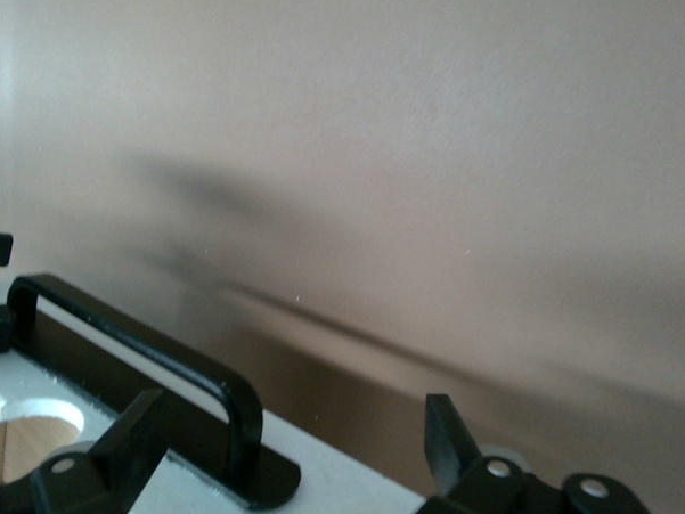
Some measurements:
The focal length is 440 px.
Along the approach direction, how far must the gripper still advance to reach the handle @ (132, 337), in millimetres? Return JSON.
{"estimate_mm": 23}
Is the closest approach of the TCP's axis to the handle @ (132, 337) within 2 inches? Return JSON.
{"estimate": false}
